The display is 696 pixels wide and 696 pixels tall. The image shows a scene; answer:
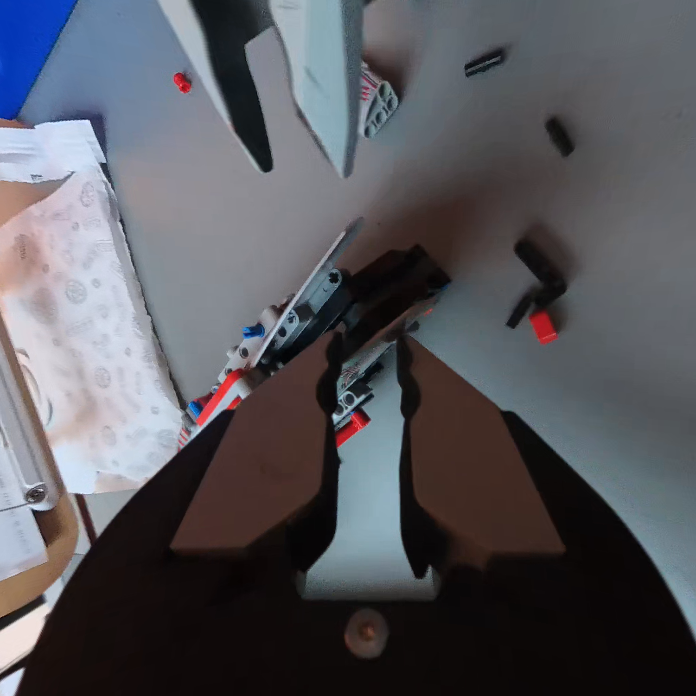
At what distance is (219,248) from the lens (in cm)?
26.7

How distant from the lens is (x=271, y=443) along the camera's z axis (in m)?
0.09

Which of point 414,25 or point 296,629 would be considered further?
point 414,25

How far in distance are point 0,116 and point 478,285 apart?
42.1cm

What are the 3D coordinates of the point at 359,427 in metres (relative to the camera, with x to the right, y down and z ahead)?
(0.007, 0.042, 0.187)

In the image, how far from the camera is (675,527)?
0.518 feet

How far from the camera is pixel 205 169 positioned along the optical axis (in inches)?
10.34

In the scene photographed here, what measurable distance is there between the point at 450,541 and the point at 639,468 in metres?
0.16

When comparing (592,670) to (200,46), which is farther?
(200,46)

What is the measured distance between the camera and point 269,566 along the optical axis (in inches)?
2.39

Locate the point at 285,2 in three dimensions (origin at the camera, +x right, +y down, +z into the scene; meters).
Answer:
(-0.015, -0.088, 0.104)

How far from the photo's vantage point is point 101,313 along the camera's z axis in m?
0.32

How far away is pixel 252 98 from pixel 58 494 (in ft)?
1.07

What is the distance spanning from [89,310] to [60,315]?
0.098 feet

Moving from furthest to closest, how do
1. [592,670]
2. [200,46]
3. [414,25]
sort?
[414,25]
[200,46]
[592,670]

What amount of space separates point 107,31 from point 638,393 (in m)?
0.40

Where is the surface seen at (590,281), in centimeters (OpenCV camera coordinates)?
(11.1, -2.9, 16.4)

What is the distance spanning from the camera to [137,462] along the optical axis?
0.33m

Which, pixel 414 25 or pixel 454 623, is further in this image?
pixel 414 25

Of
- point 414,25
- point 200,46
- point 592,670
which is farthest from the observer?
point 414,25

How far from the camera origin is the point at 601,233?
0.525 ft

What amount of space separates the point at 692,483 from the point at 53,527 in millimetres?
418

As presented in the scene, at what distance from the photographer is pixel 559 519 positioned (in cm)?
6.4
